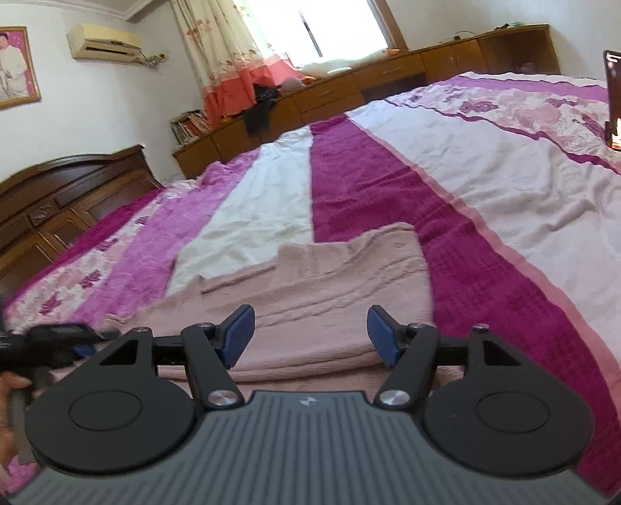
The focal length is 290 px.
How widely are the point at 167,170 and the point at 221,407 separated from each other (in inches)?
101.86

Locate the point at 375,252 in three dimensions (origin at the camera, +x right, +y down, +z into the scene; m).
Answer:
(0.065, 0.010, 0.285)

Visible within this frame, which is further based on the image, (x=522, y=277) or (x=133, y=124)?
(x=133, y=124)

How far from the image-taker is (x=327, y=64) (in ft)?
7.248

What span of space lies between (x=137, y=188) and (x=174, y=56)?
5.610 feet

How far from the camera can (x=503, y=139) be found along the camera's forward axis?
1.239 ft

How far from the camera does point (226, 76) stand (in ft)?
7.195

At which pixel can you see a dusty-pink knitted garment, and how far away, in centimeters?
[322, 288], 29.0 centimeters

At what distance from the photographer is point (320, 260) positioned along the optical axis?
0.340 m

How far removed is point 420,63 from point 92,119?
2543 millimetres

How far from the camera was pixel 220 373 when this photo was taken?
65 mm

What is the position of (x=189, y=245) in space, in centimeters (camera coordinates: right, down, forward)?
(-24.6, 0.5, 55.6)

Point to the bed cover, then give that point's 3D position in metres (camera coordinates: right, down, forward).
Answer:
[485,163], at (0.247, -0.111, 0.344)

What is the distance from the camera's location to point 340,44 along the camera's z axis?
7.701ft

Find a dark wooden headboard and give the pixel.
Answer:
(58, 202)

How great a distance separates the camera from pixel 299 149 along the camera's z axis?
3.334 ft

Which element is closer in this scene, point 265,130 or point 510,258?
point 510,258

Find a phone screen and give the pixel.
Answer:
(613, 101)

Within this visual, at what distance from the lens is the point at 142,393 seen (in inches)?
2.01

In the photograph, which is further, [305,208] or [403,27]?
[403,27]

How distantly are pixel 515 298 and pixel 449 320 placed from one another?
0.050m
